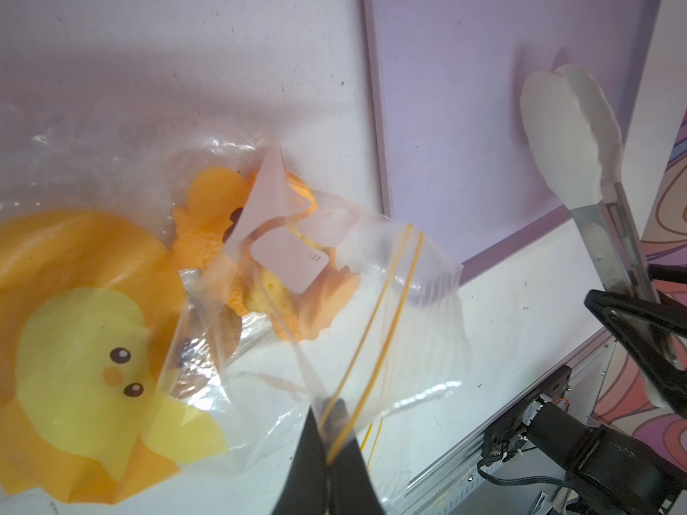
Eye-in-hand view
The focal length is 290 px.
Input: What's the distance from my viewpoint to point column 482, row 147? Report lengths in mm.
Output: Around 220 mm.
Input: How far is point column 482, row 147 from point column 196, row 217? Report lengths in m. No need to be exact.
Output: Around 0.20 m.
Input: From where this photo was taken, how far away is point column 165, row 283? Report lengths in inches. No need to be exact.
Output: Around 5 in.
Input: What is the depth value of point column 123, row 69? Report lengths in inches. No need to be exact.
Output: Around 4 in.
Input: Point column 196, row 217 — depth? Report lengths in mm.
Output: Around 127 mm.
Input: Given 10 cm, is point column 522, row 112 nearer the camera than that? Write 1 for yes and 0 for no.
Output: 0
